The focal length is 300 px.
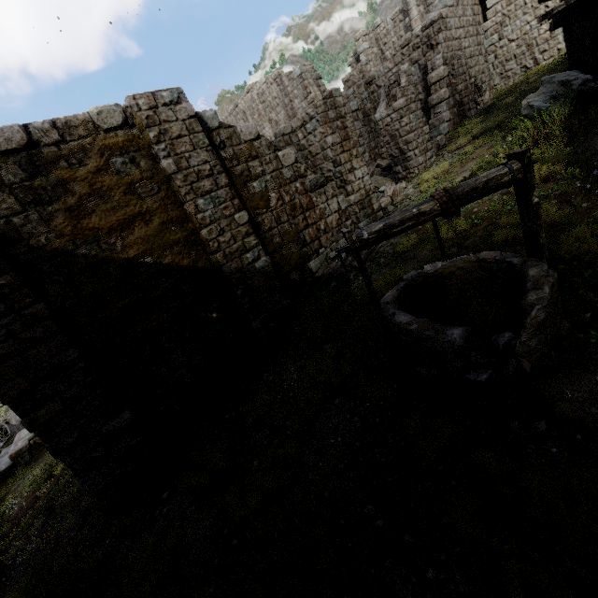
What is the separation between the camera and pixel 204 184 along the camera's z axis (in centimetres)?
719

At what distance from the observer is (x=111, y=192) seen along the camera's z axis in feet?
20.9

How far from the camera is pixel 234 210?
7.66m

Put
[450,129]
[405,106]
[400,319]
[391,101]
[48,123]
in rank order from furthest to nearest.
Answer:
1. [450,129]
2. [391,101]
3. [405,106]
4. [48,123]
5. [400,319]

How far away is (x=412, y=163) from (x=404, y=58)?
770 cm

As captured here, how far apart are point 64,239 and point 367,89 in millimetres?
18879

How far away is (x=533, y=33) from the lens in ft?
51.9

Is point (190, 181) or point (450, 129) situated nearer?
point (190, 181)

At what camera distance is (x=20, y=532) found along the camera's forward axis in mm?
7863

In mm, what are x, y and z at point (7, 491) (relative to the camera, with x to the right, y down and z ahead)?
(-10231, 6761, 10477)

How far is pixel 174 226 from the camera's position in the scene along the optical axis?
7.07 m

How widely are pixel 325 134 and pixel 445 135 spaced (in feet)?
26.9

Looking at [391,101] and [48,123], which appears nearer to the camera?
[48,123]

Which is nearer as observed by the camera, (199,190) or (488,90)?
(199,190)

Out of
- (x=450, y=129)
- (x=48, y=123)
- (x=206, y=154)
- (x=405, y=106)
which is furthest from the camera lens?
(x=450, y=129)

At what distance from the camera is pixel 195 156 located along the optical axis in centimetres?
707

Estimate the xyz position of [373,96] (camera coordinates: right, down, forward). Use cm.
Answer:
(449, -1223, 1808)

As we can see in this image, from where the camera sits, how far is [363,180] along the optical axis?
10570mm

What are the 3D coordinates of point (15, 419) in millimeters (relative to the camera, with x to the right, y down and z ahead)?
(-15234, 6450, 16062)

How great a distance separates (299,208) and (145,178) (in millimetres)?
4327

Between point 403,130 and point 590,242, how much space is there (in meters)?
10.6

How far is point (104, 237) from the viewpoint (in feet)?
20.6

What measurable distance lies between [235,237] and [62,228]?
11.6ft
